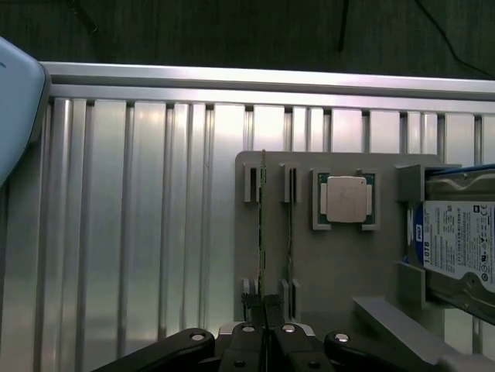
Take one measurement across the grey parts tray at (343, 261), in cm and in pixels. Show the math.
Physical size: about 17.0 cm
Edge pixels: (350, 326), (353, 153)
Size in the image = sqrt((353 - 350)^2 + (326 - 153)^2) = 173 px
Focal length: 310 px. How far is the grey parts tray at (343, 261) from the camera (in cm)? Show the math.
Distance from the camera = focal length * physical size / size in the image = 310 * 17.0 / 173 = 30.5 cm
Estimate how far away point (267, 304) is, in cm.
13.5
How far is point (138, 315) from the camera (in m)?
0.295
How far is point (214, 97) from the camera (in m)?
0.306
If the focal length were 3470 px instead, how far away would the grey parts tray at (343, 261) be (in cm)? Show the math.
Distance from the camera = focal length * physical size / size in the image = 3470 * 17.0 / 173 = 341.0 cm
